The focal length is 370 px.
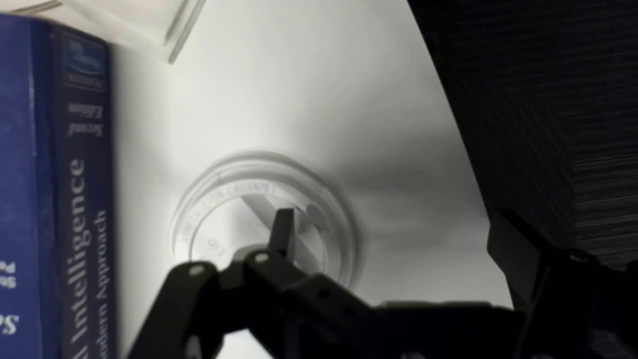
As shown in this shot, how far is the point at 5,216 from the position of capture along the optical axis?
13.4 centimetres

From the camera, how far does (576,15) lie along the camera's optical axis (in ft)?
2.896

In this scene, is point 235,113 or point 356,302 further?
point 235,113

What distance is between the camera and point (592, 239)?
947 mm

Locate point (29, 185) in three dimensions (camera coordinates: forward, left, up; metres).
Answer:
(0.133, 0.106, -0.002)

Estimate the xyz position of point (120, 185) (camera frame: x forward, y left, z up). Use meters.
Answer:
(0.176, 0.097, -0.002)

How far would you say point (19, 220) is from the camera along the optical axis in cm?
13.4

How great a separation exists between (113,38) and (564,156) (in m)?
1.037

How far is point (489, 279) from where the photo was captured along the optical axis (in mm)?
187

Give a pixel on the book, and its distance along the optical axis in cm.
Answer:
(82,209), 15.3 cm

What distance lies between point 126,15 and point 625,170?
114.5 cm

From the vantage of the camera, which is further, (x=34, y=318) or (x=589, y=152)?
(x=589, y=152)

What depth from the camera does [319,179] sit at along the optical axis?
0.584 ft

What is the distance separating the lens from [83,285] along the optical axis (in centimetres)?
15.6

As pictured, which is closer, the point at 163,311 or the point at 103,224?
the point at 163,311

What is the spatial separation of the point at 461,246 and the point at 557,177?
91.6cm

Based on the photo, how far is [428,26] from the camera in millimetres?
894

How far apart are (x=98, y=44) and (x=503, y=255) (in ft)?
0.630

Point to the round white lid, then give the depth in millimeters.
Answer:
[239,219], 170 millimeters
